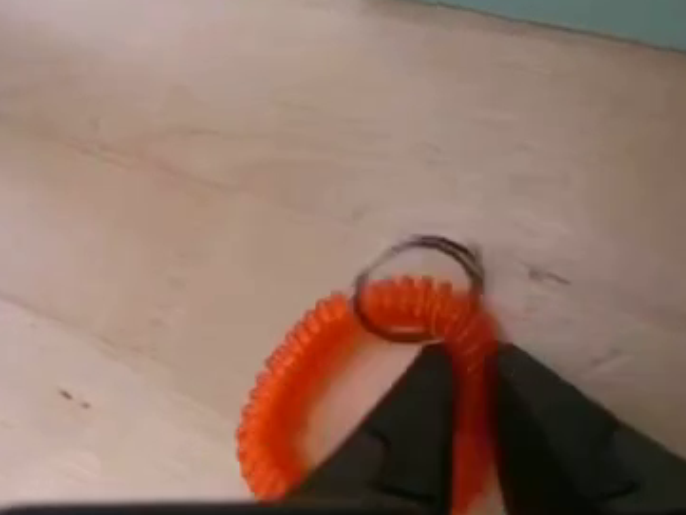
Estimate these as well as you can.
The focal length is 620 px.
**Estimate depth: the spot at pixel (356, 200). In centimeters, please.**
9.9

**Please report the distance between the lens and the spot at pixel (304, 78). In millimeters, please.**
107

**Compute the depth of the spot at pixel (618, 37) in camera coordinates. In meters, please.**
0.086

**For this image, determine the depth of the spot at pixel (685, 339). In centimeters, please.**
7.5

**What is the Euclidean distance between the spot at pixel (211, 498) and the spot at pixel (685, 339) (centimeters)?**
7.5

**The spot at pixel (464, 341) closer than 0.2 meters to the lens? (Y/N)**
Y

